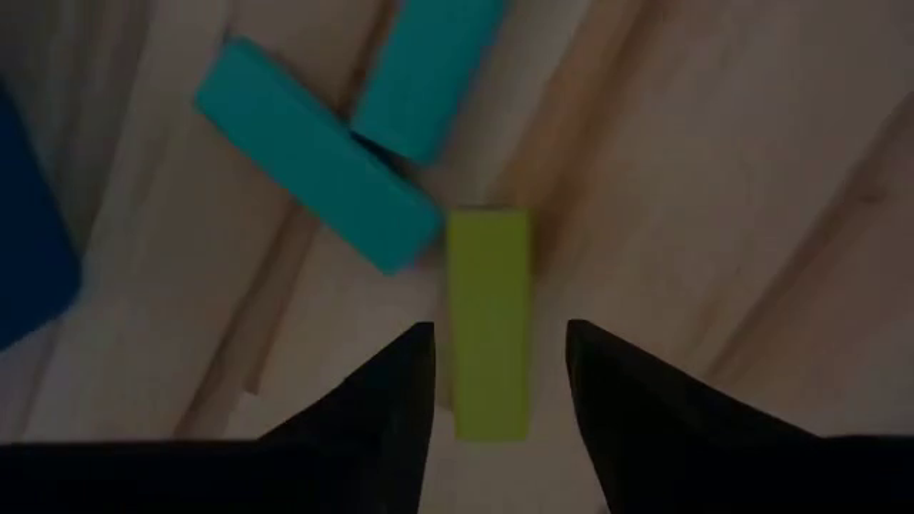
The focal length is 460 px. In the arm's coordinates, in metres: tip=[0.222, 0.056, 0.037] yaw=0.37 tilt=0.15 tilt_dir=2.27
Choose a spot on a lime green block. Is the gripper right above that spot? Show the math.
Lime green block: pixel (487, 321)
Spot straight below the gripper: (499, 308)
Error right in the picture ≈ -0.003 m
Error up in the picture ≈ -0.005 m
Picture right, in the arm's axes = (cos(yaw), sin(yaw)) = (cos(0.37), sin(0.37)) = (0.932, 0.362)
Picture up, in the arm's axes = (-sin(yaw), cos(yaw)) = (-0.362, 0.932)
Move = error right * picture right + error up * picture up = -0.003 * (0.932, 0.362) + (-0.005) * (-0.362, 0.932) = (-0.001, -0.006) m
New position = tip + move = (0.222, 0.056) + (-0.001, -0.006) = (0.221, 0.050) m
Length of the move = sqrt((-0.001)^2 + (-0.006)^2) = 0.006 m
Lined up (within 0.02 m)? 0.006 < 0.02, so yes
